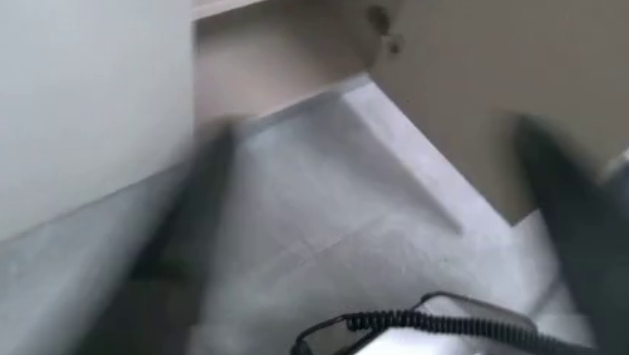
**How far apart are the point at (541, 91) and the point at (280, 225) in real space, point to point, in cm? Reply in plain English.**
The vector from the point at (541, 91) to the point at (280, 225) has a length of 48.7 cm.

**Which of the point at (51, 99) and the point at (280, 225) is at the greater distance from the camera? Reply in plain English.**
Checking the point at (51, 99) against the point at (280, 225), the farther from the camera turns out to be the point at (280, 225).

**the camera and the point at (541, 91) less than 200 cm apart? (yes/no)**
Yes.

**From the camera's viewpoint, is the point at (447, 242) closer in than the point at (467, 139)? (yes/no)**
No.

